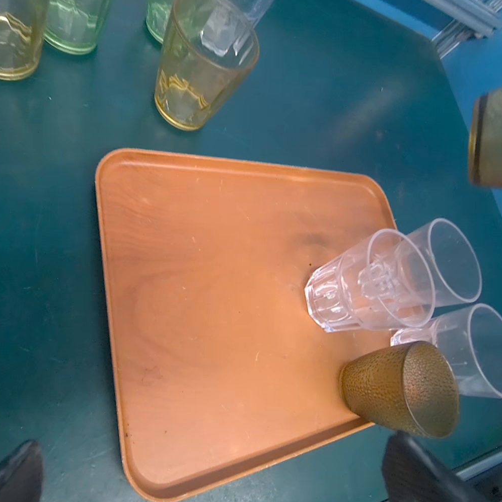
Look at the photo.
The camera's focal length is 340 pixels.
Q1. If x were measured rightward from the left edge, which of the amber tumbler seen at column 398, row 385 and the image centre would have the higher x, the object or the centre?
A1. The object.

Q2. In the camera's view, would moving the gripper a little to the left bring it sideways nearer to the amber tumbler?
A2. No.

